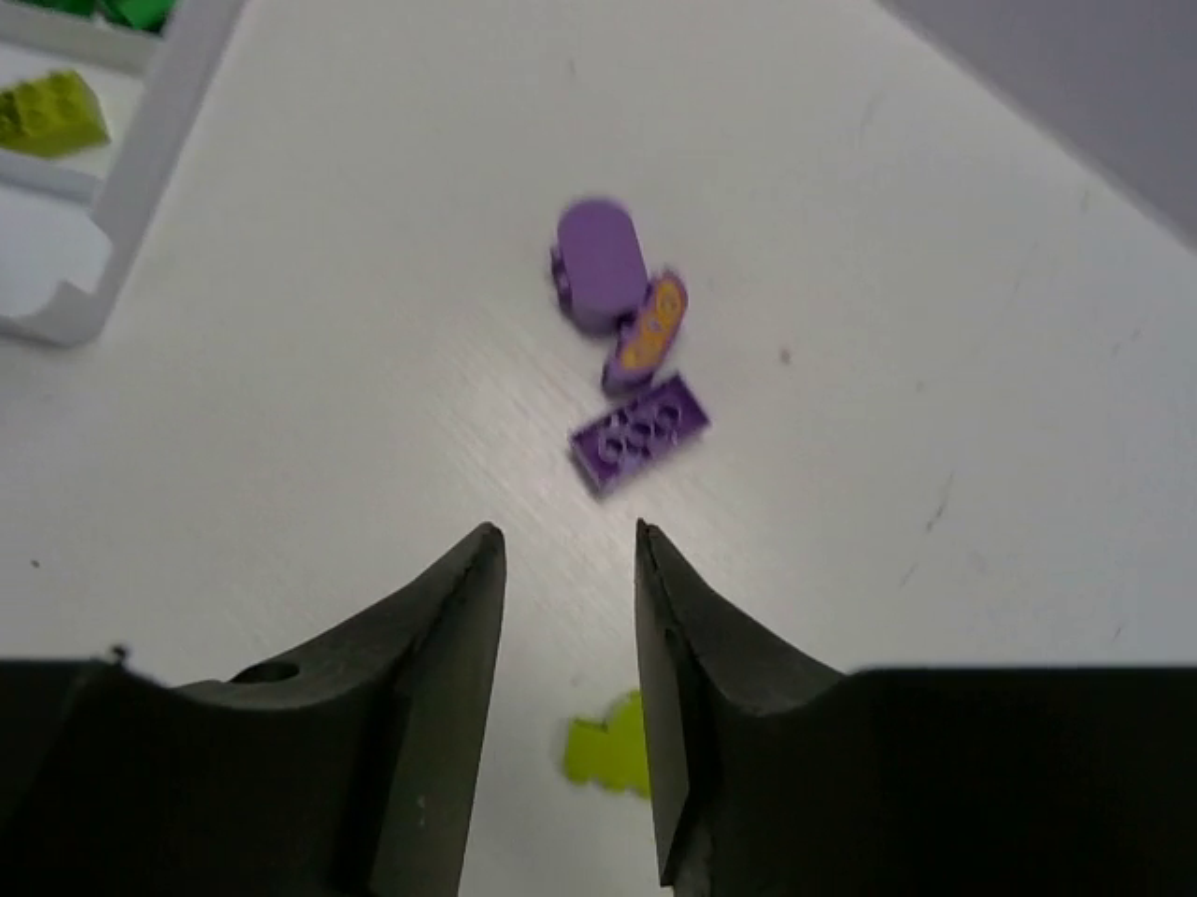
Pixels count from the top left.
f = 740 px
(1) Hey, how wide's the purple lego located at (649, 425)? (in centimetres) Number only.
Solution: 3
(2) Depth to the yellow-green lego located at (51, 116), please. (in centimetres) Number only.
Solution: 38
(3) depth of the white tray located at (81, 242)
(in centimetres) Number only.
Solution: 38
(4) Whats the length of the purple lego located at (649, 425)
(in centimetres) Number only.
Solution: 7
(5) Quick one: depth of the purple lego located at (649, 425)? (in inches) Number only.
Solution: 14
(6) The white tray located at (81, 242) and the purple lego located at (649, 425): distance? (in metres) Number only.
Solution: 0.32
